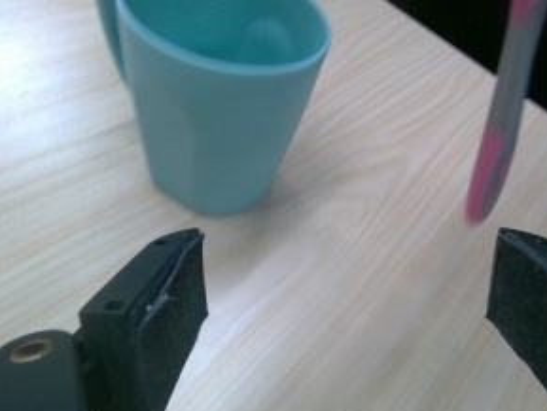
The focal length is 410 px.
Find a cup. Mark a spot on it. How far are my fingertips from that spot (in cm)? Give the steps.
Where the fingertips would meet: at (343, 254), depth ≈ 11.4 cm
Cup: at (214, 97), depth ≈ 15.6 cm
Ahead = object depth − fingertip depth = 15.6 − 11.4 = 4.2 cm
Right of the fingertips ≈ -4.5 cm
Down from the fingertips ≈ -5.7 cm
Straight-line distance = √(ahead² + right² + down²) = √(4.2² + (-4.5)² + (-5.7)²) = 8.4 cm
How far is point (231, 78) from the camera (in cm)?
14.9
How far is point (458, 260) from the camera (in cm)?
26.2
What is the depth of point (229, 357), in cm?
19.0
